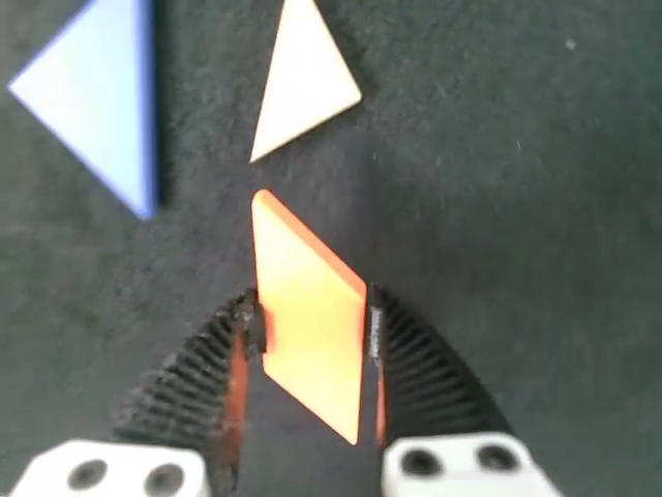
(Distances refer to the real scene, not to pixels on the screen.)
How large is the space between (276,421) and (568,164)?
0.454 ft

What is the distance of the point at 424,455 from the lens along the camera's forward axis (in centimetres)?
7.8

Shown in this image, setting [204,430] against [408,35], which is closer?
[204,430]

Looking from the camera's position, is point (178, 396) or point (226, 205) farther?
point (226, 205)

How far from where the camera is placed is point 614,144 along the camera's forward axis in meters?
0.141

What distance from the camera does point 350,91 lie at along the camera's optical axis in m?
0.127

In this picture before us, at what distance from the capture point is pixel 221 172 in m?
0.143

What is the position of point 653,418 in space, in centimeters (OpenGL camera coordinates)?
(13.1, -7.1, -18.7)

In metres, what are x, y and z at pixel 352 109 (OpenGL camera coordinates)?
(0.008, 0.038, -0.136)

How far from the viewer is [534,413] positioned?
0.185 meters

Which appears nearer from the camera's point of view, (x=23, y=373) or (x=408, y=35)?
(x=408, y=35)

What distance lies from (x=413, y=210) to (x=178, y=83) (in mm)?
79

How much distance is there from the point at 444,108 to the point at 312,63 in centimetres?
4.0

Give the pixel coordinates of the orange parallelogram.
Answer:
(308, 331)

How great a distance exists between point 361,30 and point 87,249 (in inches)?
4.26

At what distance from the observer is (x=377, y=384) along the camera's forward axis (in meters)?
0.177

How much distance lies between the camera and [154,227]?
0.150 metres

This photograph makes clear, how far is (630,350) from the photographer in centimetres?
17.3
